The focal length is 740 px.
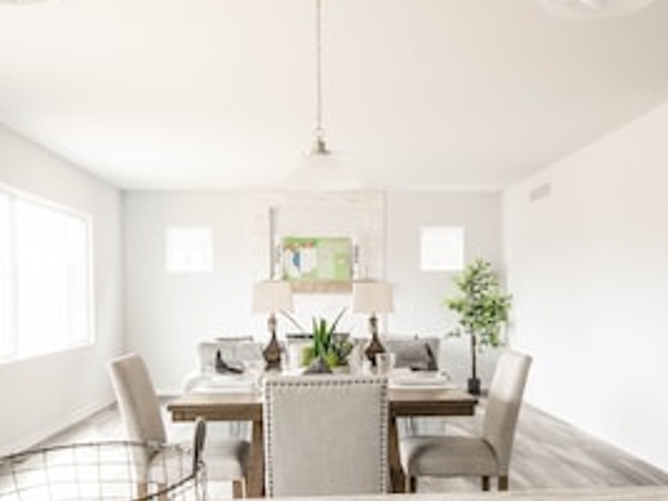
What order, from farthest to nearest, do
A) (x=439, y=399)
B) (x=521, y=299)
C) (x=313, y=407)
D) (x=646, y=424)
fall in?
1. (x=521, y=299)
2. (x=646, y=424)
3. (x=439, y=399)
4. (x=313, y=407)

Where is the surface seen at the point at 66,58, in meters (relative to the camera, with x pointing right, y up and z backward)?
(-1.46, 1.04, -4.34)

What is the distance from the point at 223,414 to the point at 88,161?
5.09m

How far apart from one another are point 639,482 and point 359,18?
130 inches

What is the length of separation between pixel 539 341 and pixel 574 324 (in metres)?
1.20

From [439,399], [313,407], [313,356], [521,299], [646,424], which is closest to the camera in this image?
[313,407]

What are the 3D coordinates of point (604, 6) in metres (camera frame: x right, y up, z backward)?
(0.56, 0.49, -1.51)

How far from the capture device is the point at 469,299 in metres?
8.93

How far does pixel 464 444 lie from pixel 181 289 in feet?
21.3

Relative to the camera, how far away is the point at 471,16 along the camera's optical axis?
3555 mm

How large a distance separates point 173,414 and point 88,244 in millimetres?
5462

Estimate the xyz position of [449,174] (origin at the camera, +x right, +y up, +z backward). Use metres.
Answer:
(1.31, 0.82, -8.19)

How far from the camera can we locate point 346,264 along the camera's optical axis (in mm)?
9389

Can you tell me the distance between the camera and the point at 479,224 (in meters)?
9.56

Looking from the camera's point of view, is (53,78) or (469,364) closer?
(53,78)

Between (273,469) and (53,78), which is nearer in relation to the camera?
(273,469)

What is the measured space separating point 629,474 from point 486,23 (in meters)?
3.12

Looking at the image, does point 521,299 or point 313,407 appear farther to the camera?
point 521,299

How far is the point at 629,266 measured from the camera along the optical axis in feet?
18.1

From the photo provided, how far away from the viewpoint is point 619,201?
582 centimetres

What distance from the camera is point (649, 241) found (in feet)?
17.0

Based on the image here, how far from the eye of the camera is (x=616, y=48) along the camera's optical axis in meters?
3.95

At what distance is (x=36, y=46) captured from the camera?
4.13 meters
